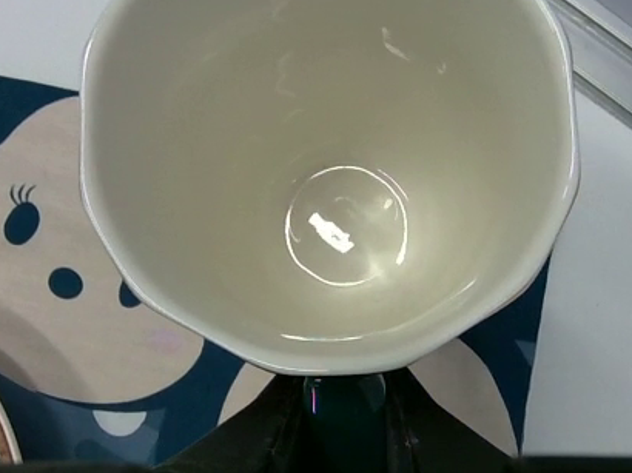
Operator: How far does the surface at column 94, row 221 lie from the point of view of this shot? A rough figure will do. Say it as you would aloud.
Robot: ten centimetres
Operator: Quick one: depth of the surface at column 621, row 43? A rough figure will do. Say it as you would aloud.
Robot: twenty-nine centimetres
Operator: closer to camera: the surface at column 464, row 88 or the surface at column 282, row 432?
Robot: the surface at column 282, row 432
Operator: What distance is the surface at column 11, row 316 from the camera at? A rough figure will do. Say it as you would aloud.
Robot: twenty-six centimetres
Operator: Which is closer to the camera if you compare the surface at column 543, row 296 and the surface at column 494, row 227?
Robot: the surface at column 494, row 227
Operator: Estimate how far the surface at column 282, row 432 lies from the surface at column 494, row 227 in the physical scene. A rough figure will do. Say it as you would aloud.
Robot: five centimetres
